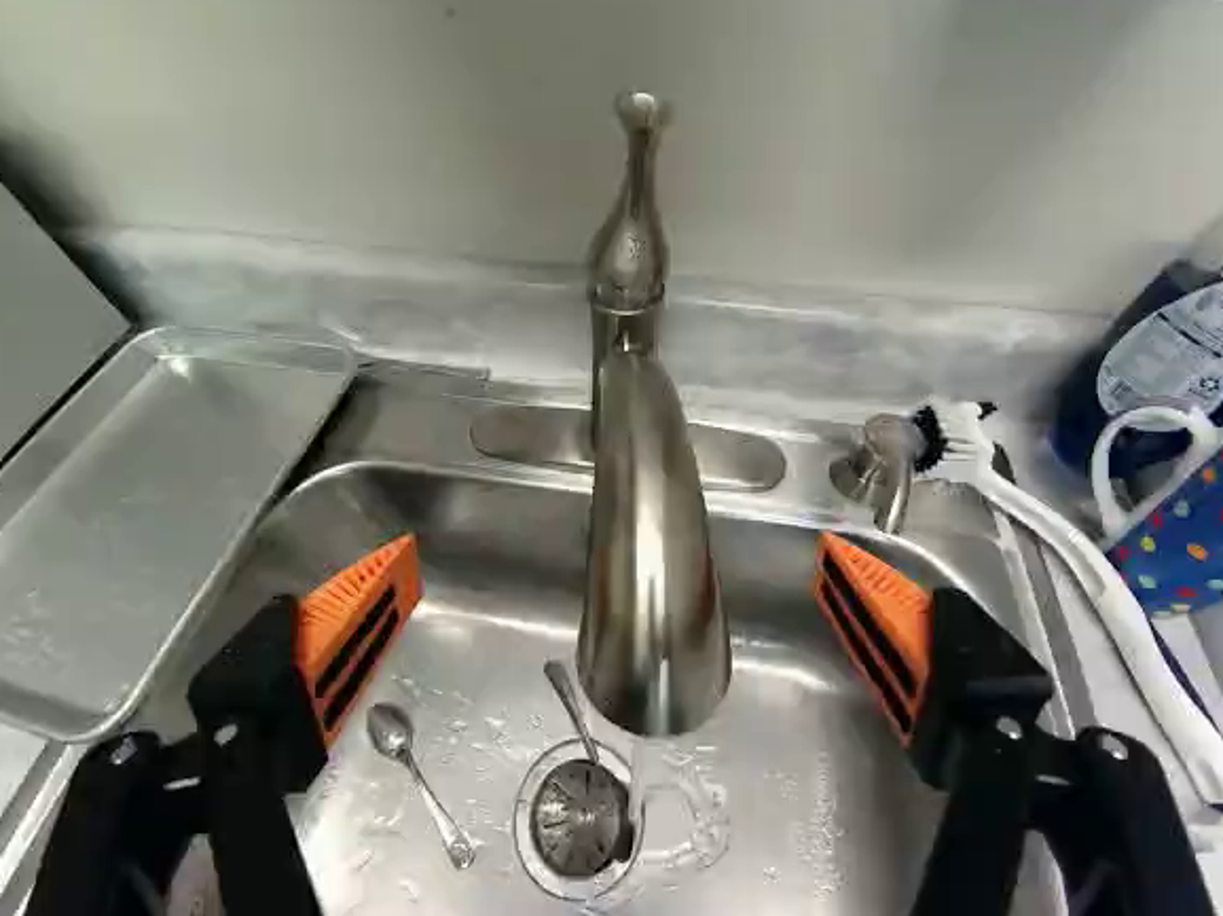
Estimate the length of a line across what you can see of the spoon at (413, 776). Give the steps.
Physical size ≈ 15.4 cm
Opposite edges: (378, 705), (460, 868)
Size in the image = √((460 − 378)² + (868 − 705)²) = 182 px
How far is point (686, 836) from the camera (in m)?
0.433
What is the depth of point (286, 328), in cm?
48.7
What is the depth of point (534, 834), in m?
0.439
